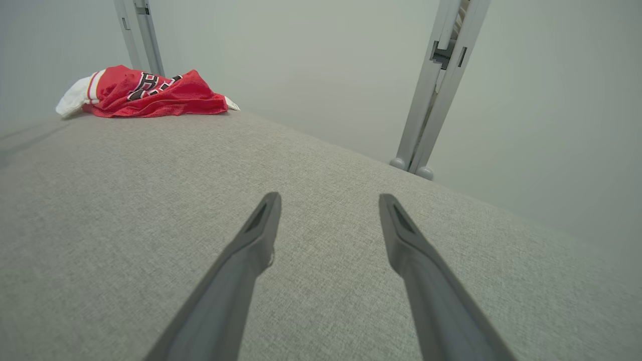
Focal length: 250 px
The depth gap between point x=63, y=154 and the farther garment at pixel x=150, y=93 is 10.6 centimeters.
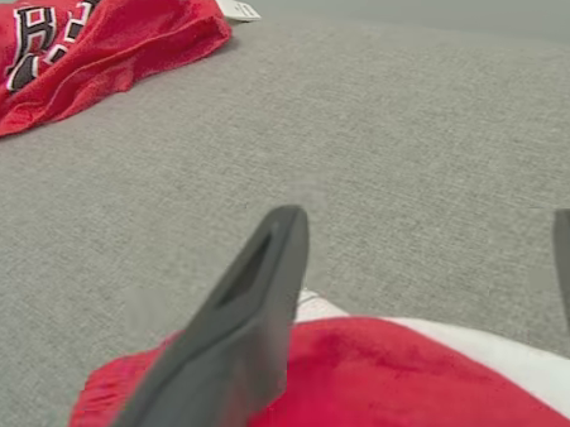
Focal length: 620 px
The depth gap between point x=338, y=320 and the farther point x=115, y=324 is 11.9 centimeters.
